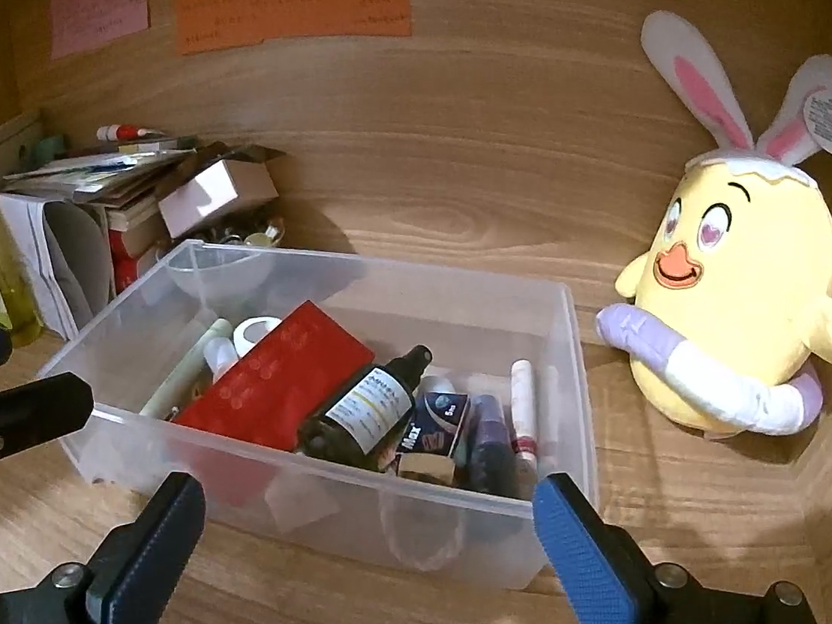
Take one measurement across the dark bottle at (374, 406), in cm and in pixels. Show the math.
Real size: about 3.7 cm
Endpoints: (344, 384), (402, 427)
Size in the image = sqrt((402 - 344)^2 + (427 - 384)^2) = 72 px
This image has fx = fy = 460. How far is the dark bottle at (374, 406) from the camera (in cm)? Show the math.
Depth = focal length * real size / size in the image = 460 * 3.7 / 72 = 23.6 cm
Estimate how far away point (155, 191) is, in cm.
31.2
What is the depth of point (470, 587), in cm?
19.1
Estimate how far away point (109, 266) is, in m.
0.34
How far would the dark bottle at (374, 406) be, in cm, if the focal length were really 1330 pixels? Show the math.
Depth = focal length * real size / size in the image = 1330 * 3.7 / 72 = 68.3 cm
